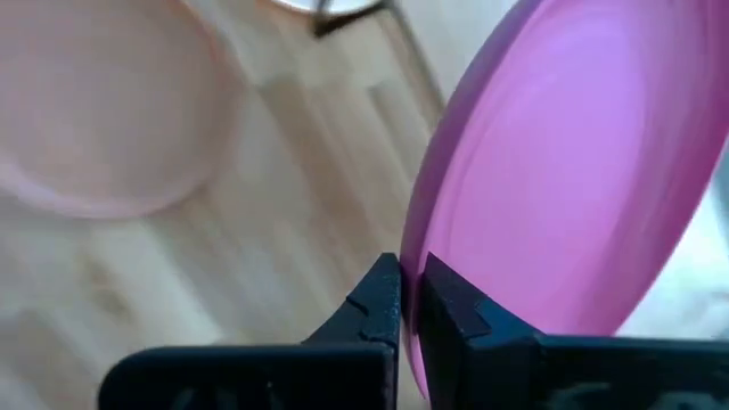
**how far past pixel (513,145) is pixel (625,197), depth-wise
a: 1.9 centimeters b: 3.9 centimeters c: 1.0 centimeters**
b: 3.9 centimeters

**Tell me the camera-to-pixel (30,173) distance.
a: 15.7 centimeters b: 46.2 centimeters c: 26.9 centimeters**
c: 26.9 centimeters

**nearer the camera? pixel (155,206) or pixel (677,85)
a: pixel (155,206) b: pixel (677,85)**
b: pixel (677,85)

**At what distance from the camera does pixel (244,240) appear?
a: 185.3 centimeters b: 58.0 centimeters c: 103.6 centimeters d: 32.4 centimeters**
d: 32.4 centimeters

